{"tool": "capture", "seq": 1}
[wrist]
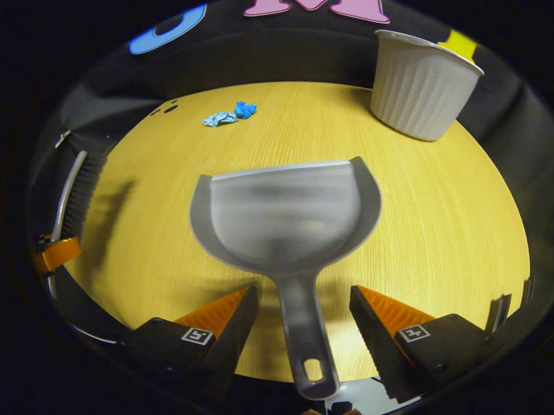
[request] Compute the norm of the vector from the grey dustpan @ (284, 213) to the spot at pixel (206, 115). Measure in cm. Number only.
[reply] 35.6
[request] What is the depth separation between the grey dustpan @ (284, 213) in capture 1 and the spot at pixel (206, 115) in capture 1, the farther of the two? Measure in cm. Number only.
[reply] 17.2
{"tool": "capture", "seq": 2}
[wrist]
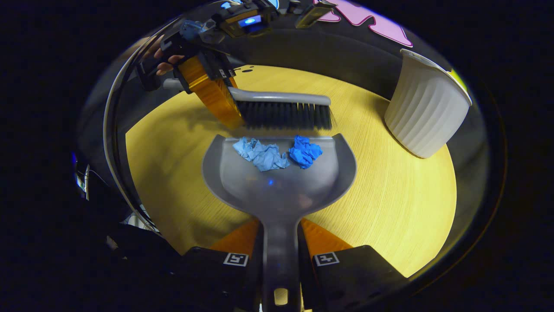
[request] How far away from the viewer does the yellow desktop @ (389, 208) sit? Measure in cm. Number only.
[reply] 14.1
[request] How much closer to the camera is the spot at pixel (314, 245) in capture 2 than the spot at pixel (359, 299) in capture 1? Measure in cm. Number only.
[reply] 2.6
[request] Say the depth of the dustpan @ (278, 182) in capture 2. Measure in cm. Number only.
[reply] 17.4
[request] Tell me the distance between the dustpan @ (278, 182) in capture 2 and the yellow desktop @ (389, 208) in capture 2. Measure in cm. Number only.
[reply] 17.3
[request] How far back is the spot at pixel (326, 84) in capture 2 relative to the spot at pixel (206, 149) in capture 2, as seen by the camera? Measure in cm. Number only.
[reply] 15.2
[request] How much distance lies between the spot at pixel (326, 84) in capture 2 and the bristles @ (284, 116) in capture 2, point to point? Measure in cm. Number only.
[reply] 33.9
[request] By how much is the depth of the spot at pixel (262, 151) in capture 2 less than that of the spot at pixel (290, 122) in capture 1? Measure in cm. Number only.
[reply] 10.4
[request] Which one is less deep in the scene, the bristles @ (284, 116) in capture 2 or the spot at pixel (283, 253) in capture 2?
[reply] spot at pixel (283, 253) in capture 2
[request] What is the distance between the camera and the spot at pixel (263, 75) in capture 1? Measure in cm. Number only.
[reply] 43.7
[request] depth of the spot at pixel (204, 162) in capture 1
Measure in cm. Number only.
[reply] 26.9
